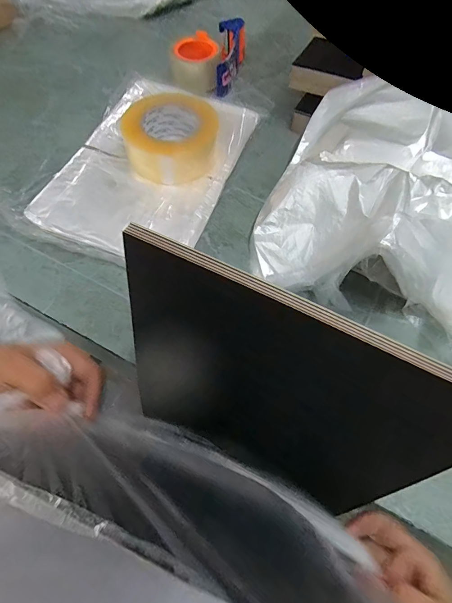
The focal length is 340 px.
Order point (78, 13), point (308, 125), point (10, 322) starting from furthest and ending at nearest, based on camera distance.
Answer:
point (78, 13), point (308, 125), point (10, 322)

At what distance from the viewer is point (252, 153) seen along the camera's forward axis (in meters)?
0.531

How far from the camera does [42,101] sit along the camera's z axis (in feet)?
2.014

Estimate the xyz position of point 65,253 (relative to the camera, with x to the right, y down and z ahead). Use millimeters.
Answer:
(-209, -62, 442)

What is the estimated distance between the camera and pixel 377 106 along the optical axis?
0.389 meters

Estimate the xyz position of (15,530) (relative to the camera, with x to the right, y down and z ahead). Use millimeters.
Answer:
(-136, 148, 220)

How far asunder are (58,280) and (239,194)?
0.901ft

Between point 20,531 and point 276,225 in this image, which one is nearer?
point 20,531

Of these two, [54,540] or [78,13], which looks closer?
[54,540]

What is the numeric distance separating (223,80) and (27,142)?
341mm

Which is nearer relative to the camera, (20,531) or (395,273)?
(20,531)

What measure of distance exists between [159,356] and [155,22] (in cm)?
75.3

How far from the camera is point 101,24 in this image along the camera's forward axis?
684 millimetres

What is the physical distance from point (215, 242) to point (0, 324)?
0.278 m

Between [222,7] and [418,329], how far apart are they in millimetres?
847

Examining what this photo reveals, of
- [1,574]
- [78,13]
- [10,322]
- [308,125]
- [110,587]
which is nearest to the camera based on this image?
[1,574]

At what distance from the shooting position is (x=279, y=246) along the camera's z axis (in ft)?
1.353

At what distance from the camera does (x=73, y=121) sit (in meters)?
0.603

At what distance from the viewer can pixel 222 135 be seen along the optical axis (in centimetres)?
51.6

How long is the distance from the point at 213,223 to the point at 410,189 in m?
0.242

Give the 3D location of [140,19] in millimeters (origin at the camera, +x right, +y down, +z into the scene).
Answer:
(-182, -598, 722)

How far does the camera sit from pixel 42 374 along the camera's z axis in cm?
26.6

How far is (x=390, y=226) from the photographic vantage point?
294 mm
